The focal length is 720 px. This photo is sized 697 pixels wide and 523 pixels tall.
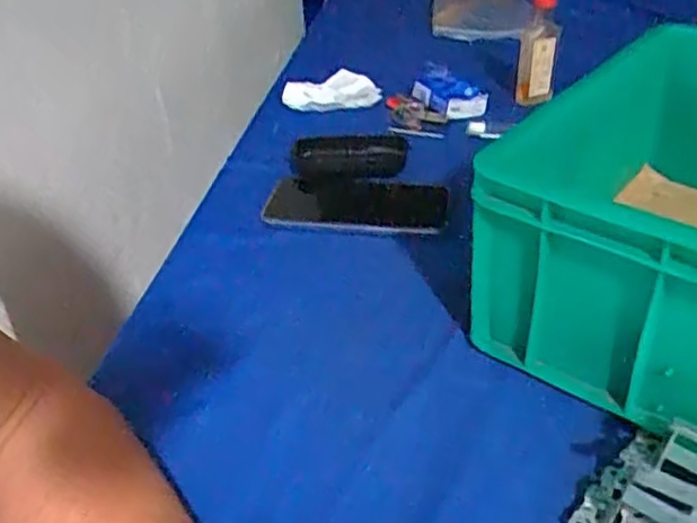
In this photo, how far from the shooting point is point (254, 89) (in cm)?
118.9

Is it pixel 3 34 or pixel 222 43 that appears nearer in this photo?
pixel 3 34

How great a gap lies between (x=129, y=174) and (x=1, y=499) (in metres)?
0.83

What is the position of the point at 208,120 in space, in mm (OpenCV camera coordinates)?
(-230, -232, 1177)

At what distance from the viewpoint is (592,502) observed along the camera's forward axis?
38.7 centimetres

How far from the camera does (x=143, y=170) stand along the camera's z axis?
1.12 meters

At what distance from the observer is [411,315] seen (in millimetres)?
531

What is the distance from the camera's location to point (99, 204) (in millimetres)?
1107

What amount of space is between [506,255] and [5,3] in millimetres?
905

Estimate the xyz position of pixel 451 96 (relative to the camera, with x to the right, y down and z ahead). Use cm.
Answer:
(10.7, -17.1, 74.2)

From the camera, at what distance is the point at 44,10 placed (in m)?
1.04

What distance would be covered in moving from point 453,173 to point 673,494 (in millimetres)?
373

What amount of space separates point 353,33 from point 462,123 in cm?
55.0

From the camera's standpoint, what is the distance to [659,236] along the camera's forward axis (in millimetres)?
353

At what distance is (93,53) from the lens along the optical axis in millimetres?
1074

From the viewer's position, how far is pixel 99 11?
41.33 inches

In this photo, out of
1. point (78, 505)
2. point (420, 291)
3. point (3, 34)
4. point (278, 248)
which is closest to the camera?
point (78, 505)

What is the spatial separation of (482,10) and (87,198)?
64.3cm

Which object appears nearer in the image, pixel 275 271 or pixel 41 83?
pixel 275 271

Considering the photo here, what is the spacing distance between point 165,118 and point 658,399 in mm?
885

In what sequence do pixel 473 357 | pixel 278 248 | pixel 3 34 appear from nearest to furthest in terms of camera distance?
1. pixel 473 357
2. pixel 278 248
3. pixel 3 34

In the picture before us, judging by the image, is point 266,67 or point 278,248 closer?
point 278,248

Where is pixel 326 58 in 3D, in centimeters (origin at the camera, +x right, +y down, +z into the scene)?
(-3.9, -36.4, 128.5)
